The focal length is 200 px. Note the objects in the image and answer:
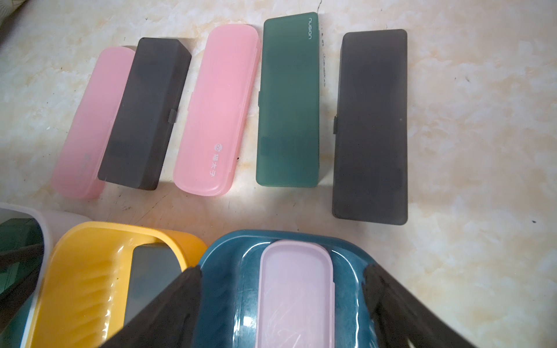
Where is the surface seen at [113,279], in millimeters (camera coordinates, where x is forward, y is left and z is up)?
(257, 218, -132)

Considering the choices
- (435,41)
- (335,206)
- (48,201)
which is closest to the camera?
(335,206)

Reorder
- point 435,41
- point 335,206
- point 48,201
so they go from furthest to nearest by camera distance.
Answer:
point 48,201 → point 435,41 → point 335,206

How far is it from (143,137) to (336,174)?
10.03 inches

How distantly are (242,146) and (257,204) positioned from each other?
76mm

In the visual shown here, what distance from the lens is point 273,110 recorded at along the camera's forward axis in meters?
0.234

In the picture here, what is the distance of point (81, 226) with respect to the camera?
208 millimetres

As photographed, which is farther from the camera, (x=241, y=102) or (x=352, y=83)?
(x=241, y=102)

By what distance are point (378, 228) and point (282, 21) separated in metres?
0.262

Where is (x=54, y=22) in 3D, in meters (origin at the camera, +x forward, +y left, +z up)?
(0.387, 0.448, 0.276)

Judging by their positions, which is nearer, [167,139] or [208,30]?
[167,139]

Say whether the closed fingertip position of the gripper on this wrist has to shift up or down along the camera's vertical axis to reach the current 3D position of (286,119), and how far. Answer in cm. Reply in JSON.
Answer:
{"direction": "up", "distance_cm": 10.8}

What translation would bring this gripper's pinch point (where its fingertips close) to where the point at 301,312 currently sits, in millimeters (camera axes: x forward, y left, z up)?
(86, -15, -70)

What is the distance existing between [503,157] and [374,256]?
16.2 centimetres

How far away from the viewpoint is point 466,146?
21.0cm

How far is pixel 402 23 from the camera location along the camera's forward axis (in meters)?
0.248

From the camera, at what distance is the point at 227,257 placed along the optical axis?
0.205 m

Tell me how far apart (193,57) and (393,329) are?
36.5 cm

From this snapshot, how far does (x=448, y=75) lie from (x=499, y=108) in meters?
0.060

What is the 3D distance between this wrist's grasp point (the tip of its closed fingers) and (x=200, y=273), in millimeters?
45

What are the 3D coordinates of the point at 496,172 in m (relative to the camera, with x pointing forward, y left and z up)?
(0.200, -0.223, -0.001)

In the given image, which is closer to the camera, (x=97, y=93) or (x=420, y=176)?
(x=420, y=176)

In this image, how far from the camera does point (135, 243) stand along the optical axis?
25.8 cm

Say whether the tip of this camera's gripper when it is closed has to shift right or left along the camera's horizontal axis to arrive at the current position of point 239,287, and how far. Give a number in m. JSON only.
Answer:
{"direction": "left", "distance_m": 0.051}

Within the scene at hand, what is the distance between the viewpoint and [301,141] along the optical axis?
0.724 ft

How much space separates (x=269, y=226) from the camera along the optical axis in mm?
234

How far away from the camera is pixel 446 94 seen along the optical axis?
22.3 centimetres
